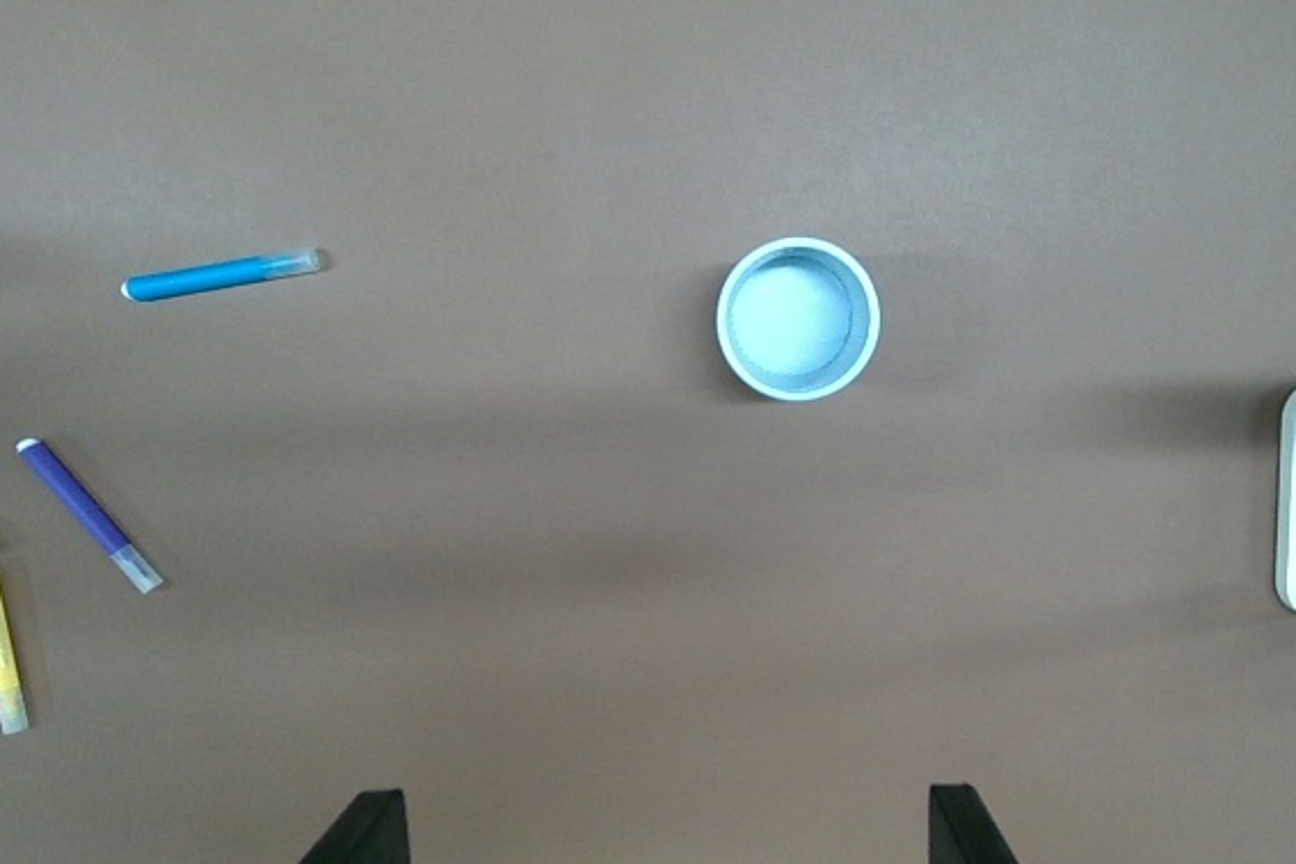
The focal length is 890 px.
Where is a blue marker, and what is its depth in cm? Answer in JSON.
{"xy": [156, 286], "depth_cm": 58.5}
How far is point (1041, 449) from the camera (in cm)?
60.0
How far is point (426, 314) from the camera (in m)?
0.592
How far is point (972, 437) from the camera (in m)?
0.599
